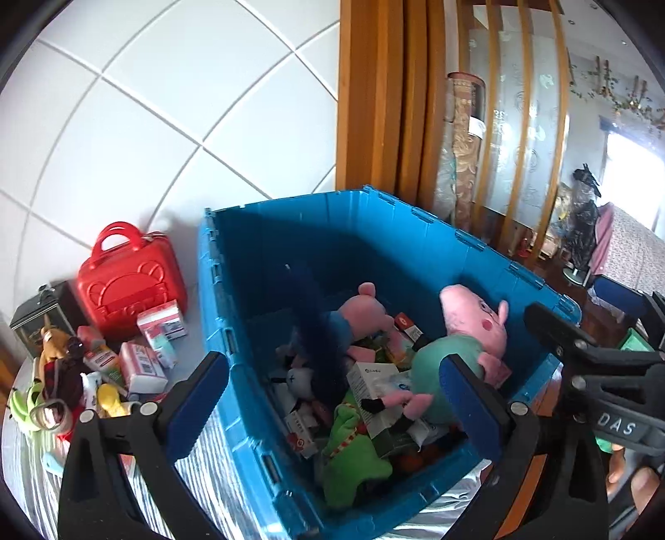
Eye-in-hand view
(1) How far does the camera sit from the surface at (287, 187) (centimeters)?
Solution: I'd say 79.8 centimeters.
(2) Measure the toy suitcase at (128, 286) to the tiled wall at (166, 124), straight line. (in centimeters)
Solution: roughly 43.0 centimeters
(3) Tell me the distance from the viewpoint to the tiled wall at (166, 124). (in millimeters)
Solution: 477 millimeters or so.
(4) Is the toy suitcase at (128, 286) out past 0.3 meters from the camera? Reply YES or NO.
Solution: YES
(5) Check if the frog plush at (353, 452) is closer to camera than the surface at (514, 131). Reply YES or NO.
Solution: YES
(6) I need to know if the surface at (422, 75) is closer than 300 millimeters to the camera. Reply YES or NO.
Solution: NO
